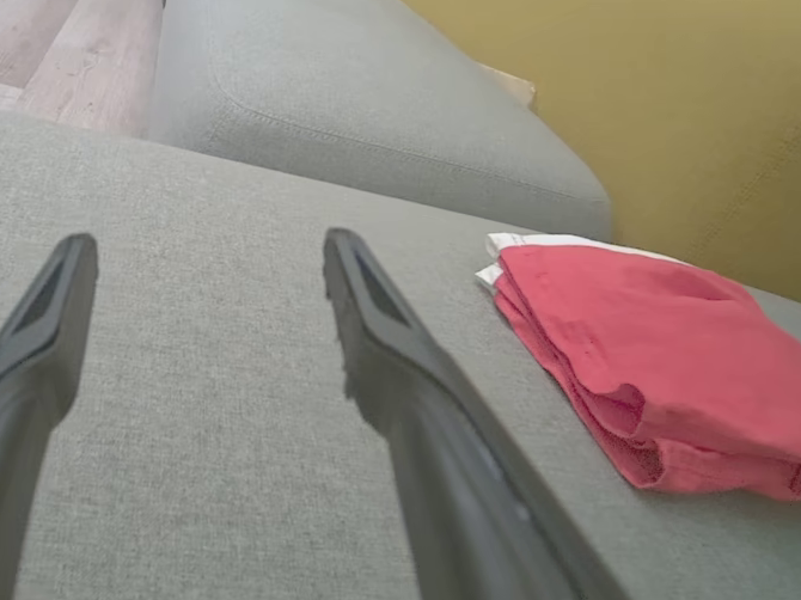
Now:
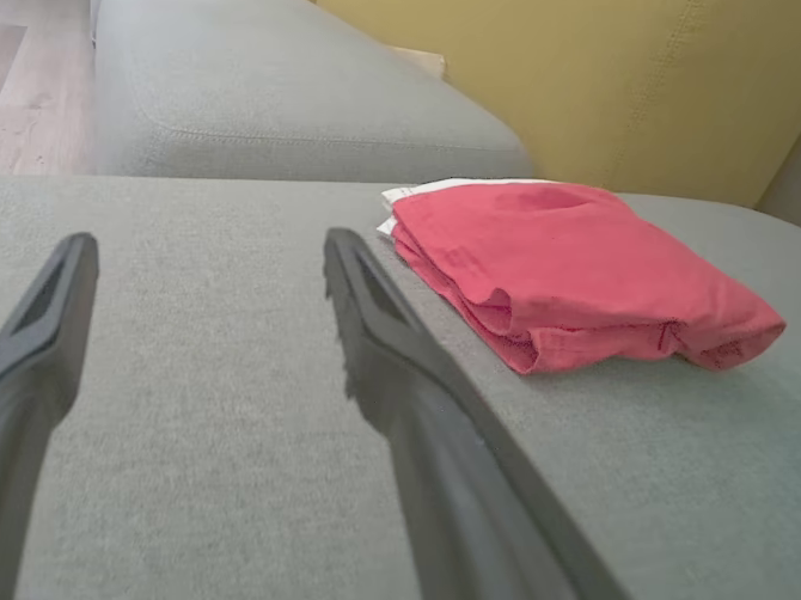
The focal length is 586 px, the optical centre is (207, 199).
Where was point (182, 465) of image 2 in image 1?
[251, 531]
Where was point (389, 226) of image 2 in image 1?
[491, 274]
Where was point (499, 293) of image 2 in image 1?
[628, 389]
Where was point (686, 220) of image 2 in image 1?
[790, 325]
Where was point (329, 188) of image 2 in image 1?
[418, 211]
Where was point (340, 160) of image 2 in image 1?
[415, 177]
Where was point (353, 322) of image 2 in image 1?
on the gripper
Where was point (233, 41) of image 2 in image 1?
[320, 25]
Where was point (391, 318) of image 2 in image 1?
on the gripper
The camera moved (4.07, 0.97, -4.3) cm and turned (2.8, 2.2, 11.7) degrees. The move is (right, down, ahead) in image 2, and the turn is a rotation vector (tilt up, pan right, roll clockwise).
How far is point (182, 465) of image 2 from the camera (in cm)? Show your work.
Same point in image 1: (251, 531)
Lens distortion: small
Without the rotation = (251, 531) rotated by (-2.8, -2.2, -11.7) degrees = (300, 554)
Disparity in x = 300 − 182 = 118 px
Pixels from centre = 300 − 207 = 93 px
Depth = (focal length × move right − pixels from centre × move ahead) ÷ disparity = (586 × 4.07 − 93 × (-4.3)) ÷ 118 = (2385.02 − (-399.9)) ÷ 118 = 2784.92 ÷ 118 = 23.6 cm
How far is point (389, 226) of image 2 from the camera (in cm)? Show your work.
Same point in image 1: (491, 274)
Lens distortion: small
Without the rotation = (491, 274) rotated by (-2.8, -2.2, -11.7) degrees = (477, 245)
Disparity in x = 477 − 389 = 88 px
Pixels from centre = 477 − 207 = 270 px
Depth = (focal length × move right − pixels from centre × move ahead) ÷ disparity = (586 × 4.07 − 270 × (-4.3)) ÷ 88 = (2385.02 − (-1161)) ÷ 88 = 3546.02 ÷ 88 = 40.3 cm
